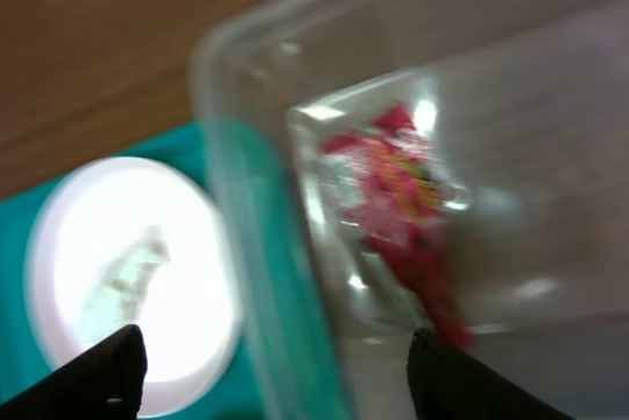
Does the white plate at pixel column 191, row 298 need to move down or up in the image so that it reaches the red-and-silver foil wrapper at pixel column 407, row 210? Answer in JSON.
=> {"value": "up"}
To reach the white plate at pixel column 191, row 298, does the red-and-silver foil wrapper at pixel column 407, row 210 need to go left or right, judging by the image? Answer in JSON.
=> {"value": "left"}
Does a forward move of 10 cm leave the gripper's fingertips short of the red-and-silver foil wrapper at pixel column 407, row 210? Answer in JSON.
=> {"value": true}
